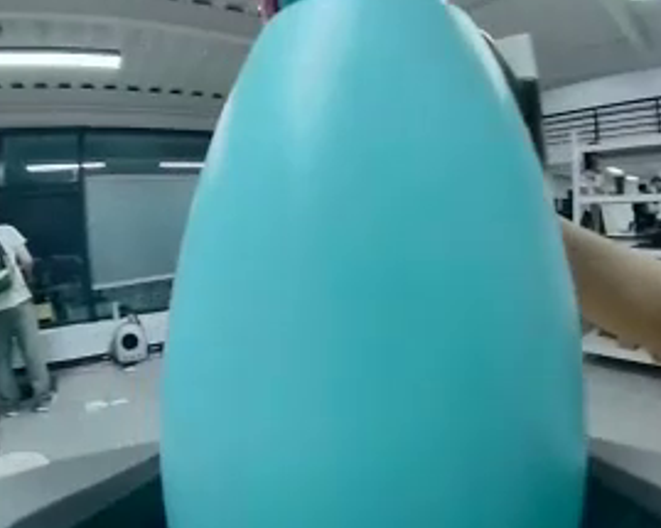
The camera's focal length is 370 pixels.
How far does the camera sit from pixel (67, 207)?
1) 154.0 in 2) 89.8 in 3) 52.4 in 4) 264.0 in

1

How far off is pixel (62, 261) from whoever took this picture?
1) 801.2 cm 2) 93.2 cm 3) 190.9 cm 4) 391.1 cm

4

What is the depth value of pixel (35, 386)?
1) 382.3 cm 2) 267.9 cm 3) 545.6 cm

2

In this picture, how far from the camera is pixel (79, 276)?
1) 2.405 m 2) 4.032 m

2

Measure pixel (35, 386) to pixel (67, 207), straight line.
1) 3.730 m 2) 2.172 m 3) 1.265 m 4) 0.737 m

2

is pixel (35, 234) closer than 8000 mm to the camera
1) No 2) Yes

2

